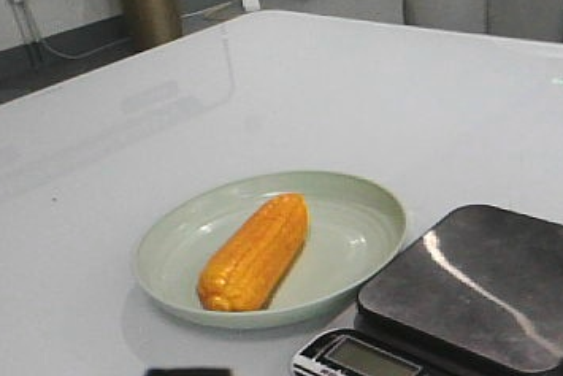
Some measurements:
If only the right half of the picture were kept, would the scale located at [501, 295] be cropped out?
No.

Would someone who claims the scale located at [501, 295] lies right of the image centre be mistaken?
No.

